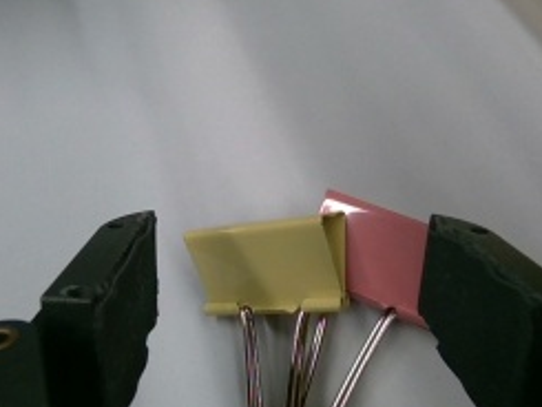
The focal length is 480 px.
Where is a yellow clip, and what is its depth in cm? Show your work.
Position in the image: (271, 262)
Edges: (201, 273), (344, 261)
Apparent size = √((344 - 201)² + (273 - 261)²) = 144 px
Actual size ≈ 4.0 cm
Depth = focal length × actual size / apparent size = 480 × 4.0 / 144 = 13.3 cm
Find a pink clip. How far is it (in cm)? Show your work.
Position in the image: (388, 235)
Edges: (361, 300), (392, 213)
Apparent size = √((392 - 361)² + (300 - 213)²) = 92 px
Actual size ≈ 2.6 cm
Depth = focal length × actual size / apparent size = 480 × 2.6 / 92 = 13.6 cm
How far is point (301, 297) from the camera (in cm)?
12.8
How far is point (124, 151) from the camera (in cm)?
17.8
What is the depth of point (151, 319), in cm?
9.1
